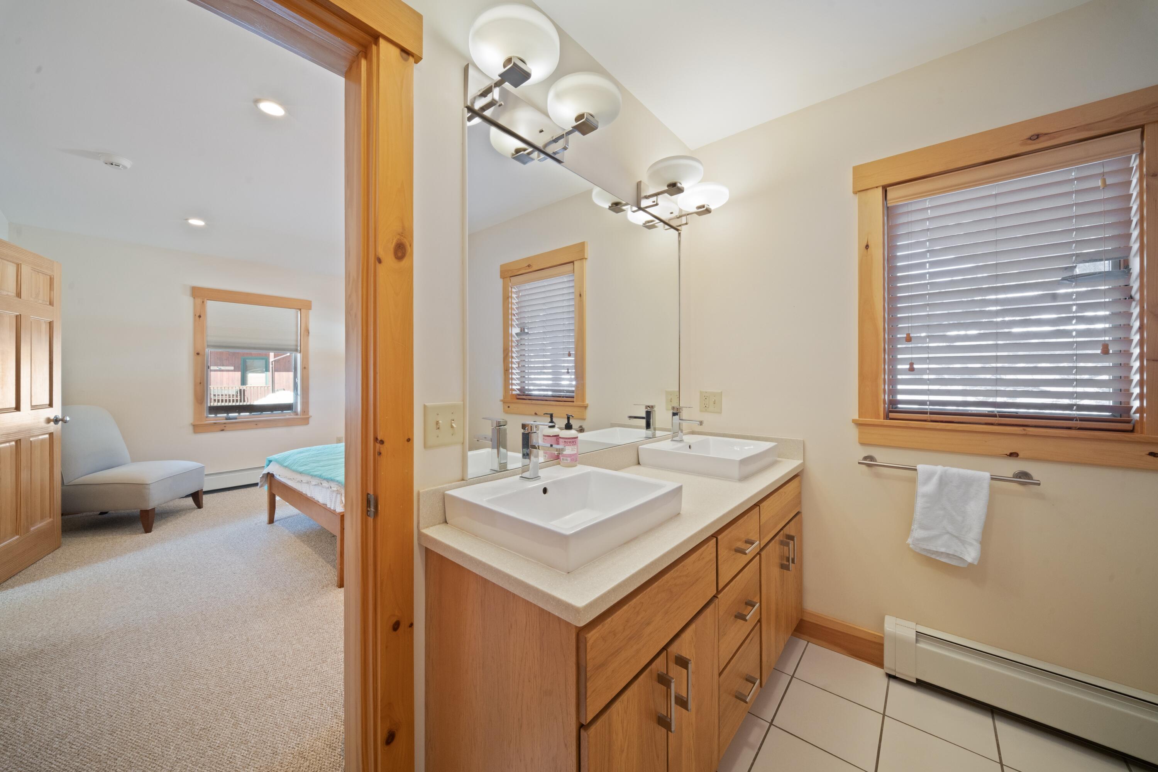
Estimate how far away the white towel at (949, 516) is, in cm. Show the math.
Edges: (956, 468), (945, 562)
Physical size: about 36.4 cm
Apparent size = sqrt((956 - 945)^2 + (562 - 468)^2) = 95 px
Focal length: about 390 px
Distance from the camera = focal length * physical size / apparent size = 390 * 36.4 / 95 = 149.4 cm
